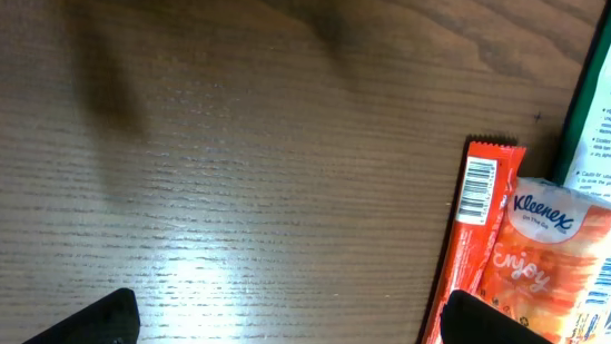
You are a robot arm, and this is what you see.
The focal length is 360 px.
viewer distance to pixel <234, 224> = 156 millimeters
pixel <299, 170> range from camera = 158 millimeters
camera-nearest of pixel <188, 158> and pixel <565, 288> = pixel <188, 158>
